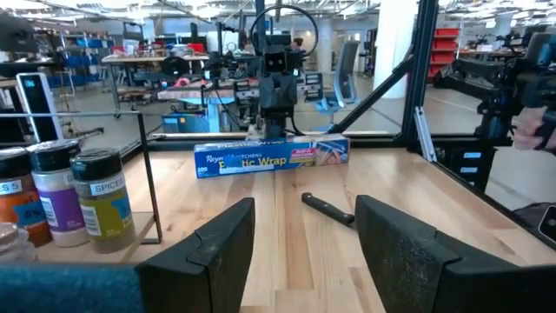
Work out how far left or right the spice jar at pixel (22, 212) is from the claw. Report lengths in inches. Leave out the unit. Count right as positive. -10.9
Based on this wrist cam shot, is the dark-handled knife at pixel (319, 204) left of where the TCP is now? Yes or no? No.
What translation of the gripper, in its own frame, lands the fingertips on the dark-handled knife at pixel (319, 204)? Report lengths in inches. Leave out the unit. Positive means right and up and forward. 2.1, -6.7, 12.1
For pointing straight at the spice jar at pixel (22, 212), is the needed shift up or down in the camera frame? down
